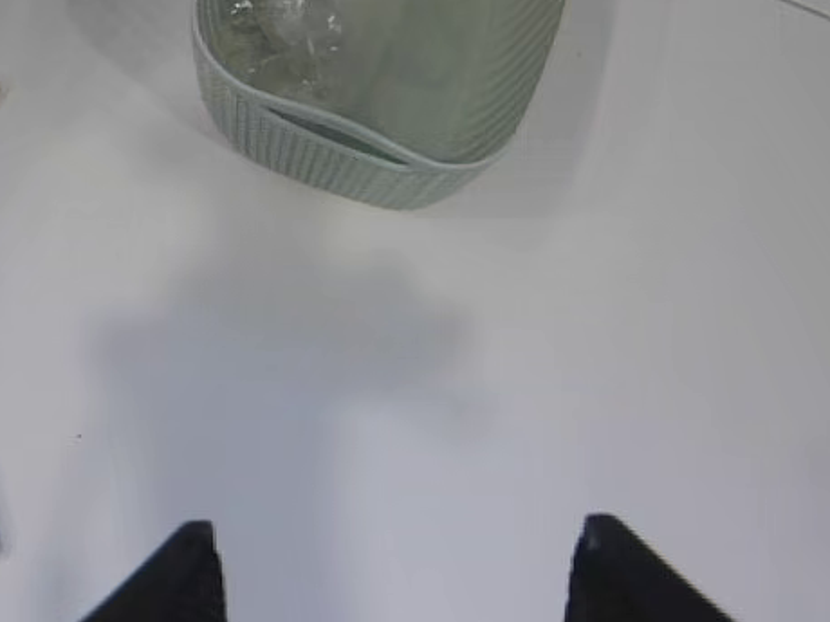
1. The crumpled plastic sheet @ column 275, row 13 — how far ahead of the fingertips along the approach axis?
14.1 in
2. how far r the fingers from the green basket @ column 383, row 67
15.3 in
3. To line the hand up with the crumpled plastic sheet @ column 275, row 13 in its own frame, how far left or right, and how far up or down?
Left: 2.0 in, up: 1.9 in
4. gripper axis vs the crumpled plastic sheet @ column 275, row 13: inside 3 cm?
No
